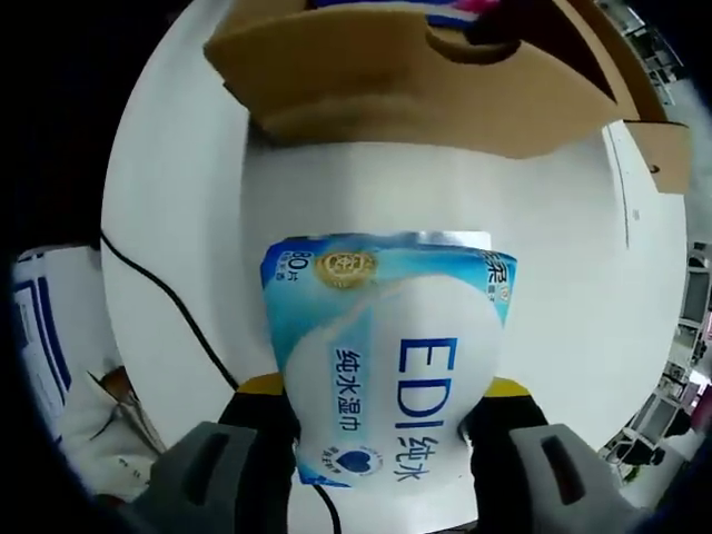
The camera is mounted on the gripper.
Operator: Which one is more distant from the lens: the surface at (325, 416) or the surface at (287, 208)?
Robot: The surface at (287, 208)
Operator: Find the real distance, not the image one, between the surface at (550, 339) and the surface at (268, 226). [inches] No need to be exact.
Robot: 9 in
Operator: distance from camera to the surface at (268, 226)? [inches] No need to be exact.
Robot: 5 in
